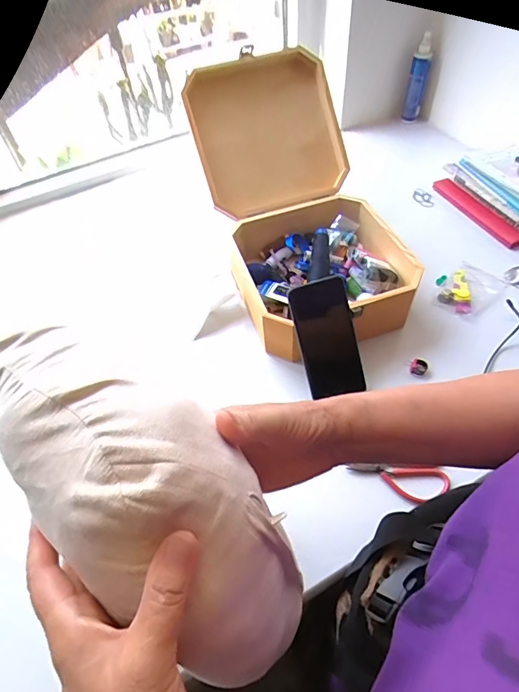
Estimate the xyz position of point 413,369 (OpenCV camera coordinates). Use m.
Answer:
(0.216, 0.033, 0.593)

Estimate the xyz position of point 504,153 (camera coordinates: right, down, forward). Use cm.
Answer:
(49.3, -38.8, 84.8)

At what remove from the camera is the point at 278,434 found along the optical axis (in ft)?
0.92

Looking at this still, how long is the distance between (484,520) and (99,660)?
0.24 meters

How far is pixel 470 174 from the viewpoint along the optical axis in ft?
2.70

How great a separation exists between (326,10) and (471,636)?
1060 millimetres

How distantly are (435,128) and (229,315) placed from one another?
2.421ft

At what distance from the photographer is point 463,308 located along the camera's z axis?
2.156 ft

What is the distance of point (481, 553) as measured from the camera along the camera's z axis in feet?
0.88

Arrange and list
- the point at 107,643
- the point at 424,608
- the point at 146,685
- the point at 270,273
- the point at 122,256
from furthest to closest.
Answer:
the point at 122,256 > the point at 270,273 > the point at 424,608 > the point at 107,643 > the point at 146,685

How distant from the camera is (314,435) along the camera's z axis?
11.58 inches

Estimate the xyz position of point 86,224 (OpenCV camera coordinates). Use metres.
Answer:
(-0.333, -0.234, 0.812)

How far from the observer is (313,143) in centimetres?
70.7

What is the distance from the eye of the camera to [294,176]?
72.5cm

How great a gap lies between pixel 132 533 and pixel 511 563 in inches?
7.88

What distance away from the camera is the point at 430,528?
342 millimetres

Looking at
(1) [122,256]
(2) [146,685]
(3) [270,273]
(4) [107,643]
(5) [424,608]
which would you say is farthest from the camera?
(1) [122,256]

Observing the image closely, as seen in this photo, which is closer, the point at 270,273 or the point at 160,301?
the point at 270,273

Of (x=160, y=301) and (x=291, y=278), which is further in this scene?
(x=160, y=301)

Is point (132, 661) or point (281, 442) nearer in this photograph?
point (132, 661)

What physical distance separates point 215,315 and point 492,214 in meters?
0.55

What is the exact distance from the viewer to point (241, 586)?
8.75 inches

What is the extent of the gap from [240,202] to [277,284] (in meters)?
0.19
